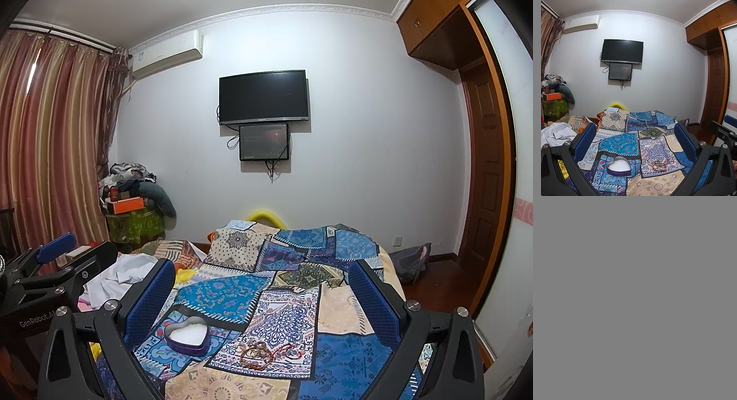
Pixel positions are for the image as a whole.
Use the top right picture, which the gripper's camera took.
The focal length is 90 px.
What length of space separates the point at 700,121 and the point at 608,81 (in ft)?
7.992

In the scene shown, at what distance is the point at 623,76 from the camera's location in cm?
155.1

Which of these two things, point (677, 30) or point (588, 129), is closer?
point (588, 129)

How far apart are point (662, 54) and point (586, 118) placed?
172.5 centimetres

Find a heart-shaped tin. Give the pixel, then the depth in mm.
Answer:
[618, 166], 297 mm

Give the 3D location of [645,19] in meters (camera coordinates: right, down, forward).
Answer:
(0.161, -1.703, 1.470)

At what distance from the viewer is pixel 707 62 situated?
1.809 metres

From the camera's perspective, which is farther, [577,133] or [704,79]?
[704,79]

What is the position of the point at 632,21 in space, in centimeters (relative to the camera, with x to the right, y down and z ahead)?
(-12.0, -158.0, 144.3)

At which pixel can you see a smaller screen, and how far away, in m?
(620, 71), 1.528 m

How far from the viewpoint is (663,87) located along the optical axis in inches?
70.06

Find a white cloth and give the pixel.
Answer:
(555,134)

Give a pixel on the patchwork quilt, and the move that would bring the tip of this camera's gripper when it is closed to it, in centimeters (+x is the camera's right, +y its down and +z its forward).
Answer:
(620, 141), offset (-10.4, 22.7, 36.7)

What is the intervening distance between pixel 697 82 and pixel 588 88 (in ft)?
7.911

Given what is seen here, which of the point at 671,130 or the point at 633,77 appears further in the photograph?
the point at 633,77

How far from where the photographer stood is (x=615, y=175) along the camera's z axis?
257 millimetres

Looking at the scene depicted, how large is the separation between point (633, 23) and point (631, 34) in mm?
307

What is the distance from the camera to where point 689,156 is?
0.068 m

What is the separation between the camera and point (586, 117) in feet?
3.308

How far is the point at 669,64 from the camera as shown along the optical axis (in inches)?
67.81

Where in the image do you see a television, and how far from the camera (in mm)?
(622,51), 1478 mm

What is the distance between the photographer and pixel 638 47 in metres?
1.509
